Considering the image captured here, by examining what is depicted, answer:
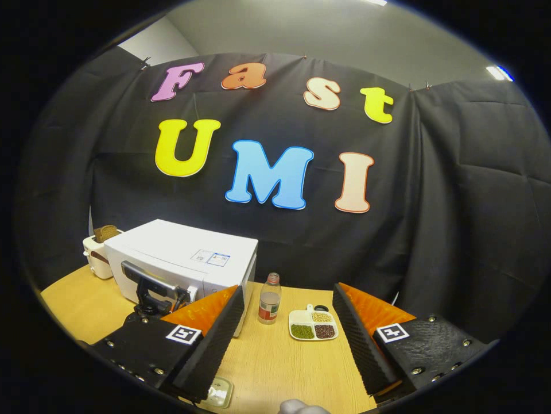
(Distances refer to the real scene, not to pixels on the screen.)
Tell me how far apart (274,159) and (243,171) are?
0.460 ft

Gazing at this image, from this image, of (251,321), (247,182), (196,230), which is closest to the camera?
(251,321)

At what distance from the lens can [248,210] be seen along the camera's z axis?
0.76 m

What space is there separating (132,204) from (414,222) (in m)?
1.40

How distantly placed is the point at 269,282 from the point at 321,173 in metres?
0.52

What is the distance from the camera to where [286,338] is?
40.3cm

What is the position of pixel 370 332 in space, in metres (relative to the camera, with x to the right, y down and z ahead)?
(0.049, 0.075, 0.066)

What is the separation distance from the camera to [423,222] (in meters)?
0.60

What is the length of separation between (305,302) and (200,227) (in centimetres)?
56.4

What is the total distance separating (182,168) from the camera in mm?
745

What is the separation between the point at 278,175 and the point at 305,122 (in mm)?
296

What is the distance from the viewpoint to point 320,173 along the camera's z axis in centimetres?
73.9

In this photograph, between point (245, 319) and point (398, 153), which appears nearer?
point (245, 319)

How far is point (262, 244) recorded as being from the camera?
76.9 centimetres

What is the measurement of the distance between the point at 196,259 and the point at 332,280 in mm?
629

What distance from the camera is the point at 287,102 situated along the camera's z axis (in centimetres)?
71.7

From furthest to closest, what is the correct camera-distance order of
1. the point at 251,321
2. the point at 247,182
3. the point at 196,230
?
the point at 247,182, the point at 196,230, the point at 251,321

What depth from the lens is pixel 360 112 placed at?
710mm

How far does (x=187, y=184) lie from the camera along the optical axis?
75.4cm

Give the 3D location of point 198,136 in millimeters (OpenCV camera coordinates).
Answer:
(-355, -361, 731)

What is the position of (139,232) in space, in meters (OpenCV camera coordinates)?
(-0.448, 0.088, 0.477)

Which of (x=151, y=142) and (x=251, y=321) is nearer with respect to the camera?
(x=251, y=321)
